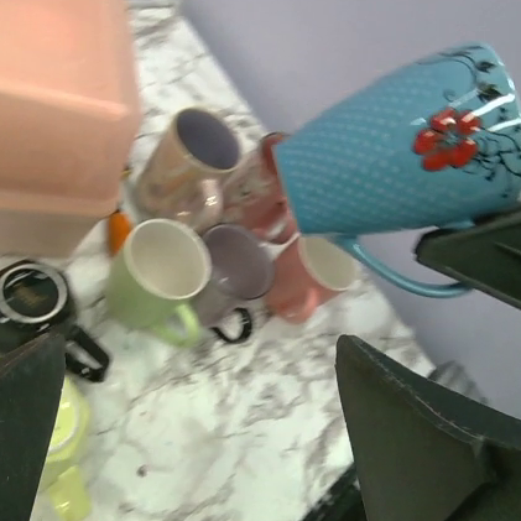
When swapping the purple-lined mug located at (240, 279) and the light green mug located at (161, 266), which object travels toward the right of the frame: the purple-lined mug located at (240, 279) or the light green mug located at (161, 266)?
the light green mug
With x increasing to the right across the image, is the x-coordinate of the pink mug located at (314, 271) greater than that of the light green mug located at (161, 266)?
yes
